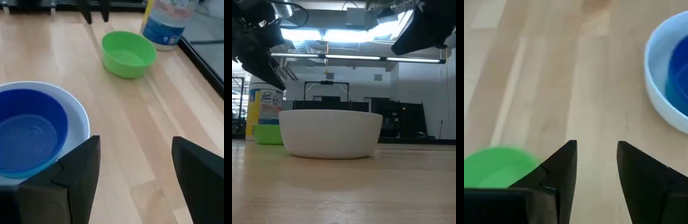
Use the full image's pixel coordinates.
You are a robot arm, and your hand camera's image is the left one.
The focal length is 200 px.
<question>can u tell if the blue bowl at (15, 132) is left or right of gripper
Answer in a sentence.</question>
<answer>Relative to the end effector, the blue bowl at (15, 132) falls on the left.</answer>
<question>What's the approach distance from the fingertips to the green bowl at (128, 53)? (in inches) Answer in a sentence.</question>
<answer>The along-axis distance from the fingertips to the green bowl at (128, 53) works out to 15.9 in.</answer>
